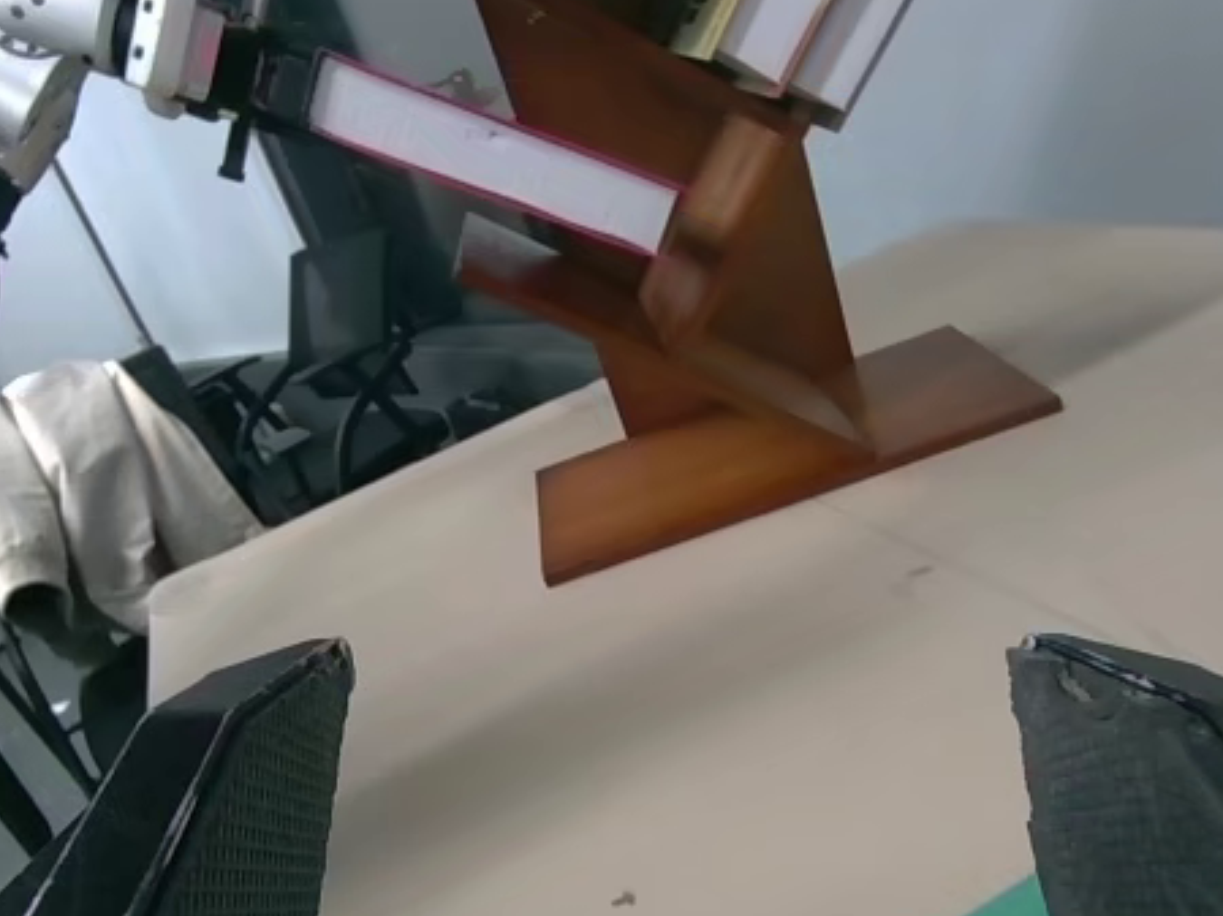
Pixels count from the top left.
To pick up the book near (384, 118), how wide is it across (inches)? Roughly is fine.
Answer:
About 1 inch.
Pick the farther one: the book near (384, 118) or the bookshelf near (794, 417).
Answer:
The bookshelf.
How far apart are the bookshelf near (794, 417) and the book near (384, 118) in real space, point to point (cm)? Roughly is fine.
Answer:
About 25 centimetres.
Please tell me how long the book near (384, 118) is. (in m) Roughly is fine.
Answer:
About 0.15 metres.
